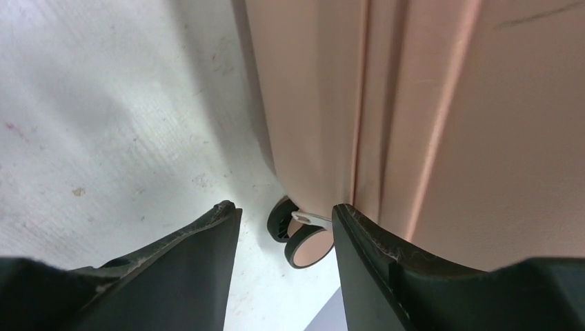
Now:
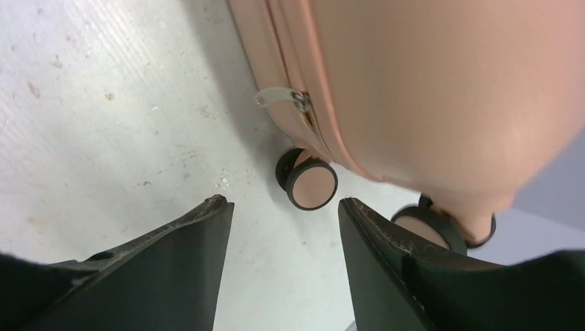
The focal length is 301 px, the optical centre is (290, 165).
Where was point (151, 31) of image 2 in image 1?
[140, 96]
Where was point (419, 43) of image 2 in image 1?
hidden
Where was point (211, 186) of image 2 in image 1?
hidden
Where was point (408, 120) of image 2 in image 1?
hidden
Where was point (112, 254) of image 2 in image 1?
on the gripper
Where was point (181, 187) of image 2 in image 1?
hidden
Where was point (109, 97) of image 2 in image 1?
[79, 193]
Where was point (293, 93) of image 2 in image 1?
hidden
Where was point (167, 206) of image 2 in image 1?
hidden
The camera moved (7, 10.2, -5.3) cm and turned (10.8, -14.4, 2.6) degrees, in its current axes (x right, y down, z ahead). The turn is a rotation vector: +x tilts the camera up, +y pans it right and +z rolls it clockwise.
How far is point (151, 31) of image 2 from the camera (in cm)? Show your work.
Same point in image 1: (140, 96)
Lens distortion: small
Corrected for the turn = (140, 96) rotated by (-10.8, 14.4, -2.6) degrees = (226, 162)
Disparity in y = 162 - 31 = 131 px
Pixels from centre = 162 - 165 = -3 px
Depth = (focal length * move down - pixels from centre * move ahead) / disparity = (301 * 10.2 - (-3) * (-5.3)) / 131 = (3070.2 - 15.9) / 131 = 3054.3 / 131 = 23.3 cm
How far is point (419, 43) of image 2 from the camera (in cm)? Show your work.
Same point in image 1: hidden, so can't triangulate
Estimated depth ~ 12.1 cm
